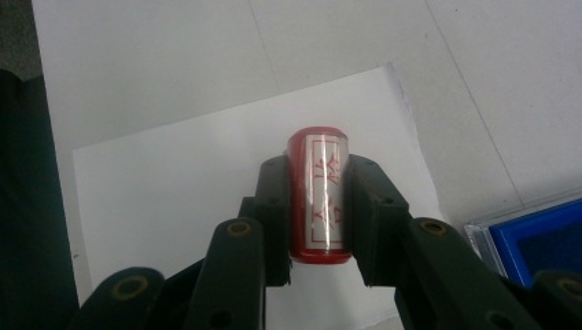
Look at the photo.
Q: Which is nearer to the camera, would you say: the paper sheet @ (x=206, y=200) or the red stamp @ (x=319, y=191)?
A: The red stamp
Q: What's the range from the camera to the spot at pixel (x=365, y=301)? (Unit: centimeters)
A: 12.3 centimeters
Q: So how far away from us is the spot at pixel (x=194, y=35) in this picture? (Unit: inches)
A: 5.9 inches
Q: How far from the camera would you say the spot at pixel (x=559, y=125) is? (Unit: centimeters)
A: 14.6 centimeters
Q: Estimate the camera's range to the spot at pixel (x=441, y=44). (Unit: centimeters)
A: 15.4 centimeters
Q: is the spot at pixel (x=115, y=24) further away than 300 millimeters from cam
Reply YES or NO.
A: NO
